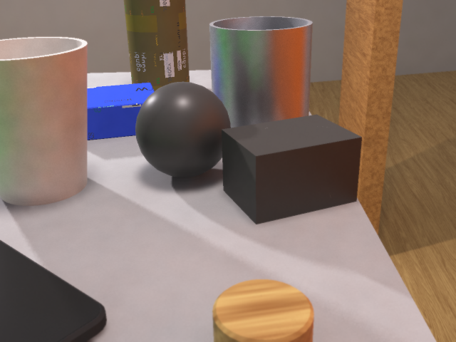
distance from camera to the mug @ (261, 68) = 38 cm.
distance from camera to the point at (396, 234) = 191 cm.
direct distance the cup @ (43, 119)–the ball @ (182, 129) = 8 cm.
